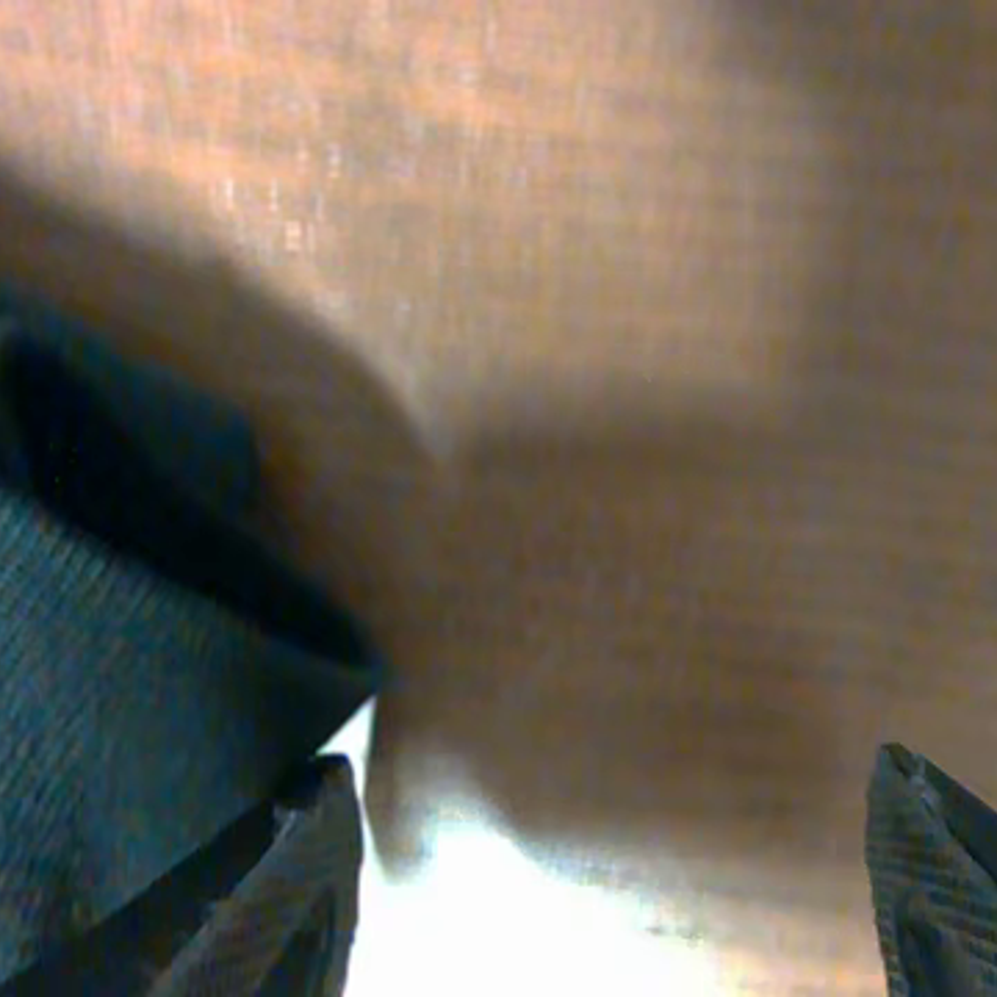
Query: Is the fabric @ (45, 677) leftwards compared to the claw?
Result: Yes.
